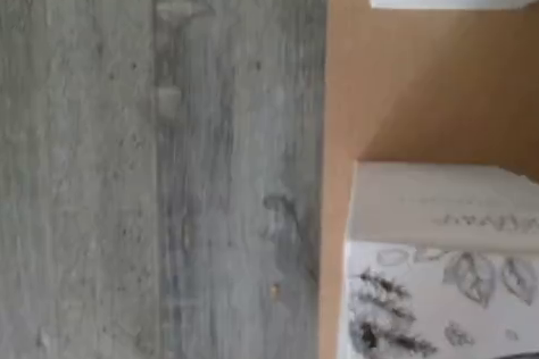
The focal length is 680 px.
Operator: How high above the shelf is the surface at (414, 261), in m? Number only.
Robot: 0.19
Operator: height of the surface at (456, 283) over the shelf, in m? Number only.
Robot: 0.19
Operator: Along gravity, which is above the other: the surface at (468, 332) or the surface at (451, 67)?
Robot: surface at (468, 332)
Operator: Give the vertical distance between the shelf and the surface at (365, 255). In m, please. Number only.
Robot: 0.19
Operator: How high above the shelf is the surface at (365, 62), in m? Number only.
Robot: 0.00
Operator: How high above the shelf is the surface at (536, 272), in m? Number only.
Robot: 0.19
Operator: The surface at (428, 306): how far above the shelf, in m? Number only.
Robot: 0.19
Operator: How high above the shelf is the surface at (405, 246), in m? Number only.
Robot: 0.19
